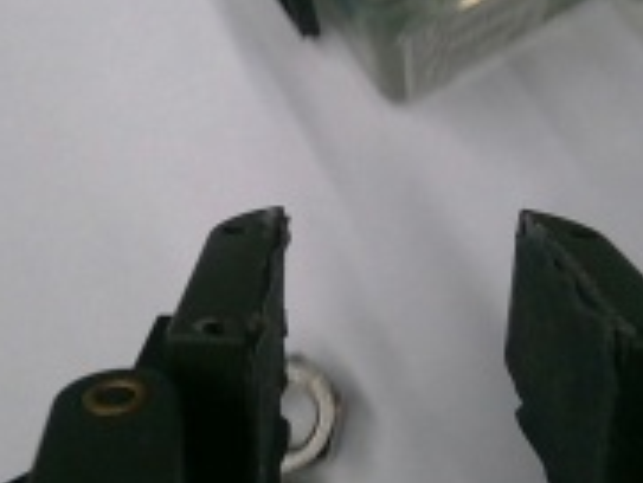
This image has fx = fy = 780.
The distance between the camera and pixel (317, 481) comes out to 6.1 inches.
Pixel (634, 221) is at a depth of 6.3 inches.
Pixel (630, 94) has a depth from the camera of 6.6 inches.
The z-distance from the camera to pixel (502, 15) is 6.1 inches.
Relative to the camera, pixel (79, 129) sits at a depth of 7.4 inches.
Pixel (392, 374) has a depth from the camera of 6.3 inches.
From where the picture was taken, pixel (364, 371) is about 6.3 inches away.
The direct distance between pixel (502, 15) and pixel (317, 481) works out to 4.0 inches.
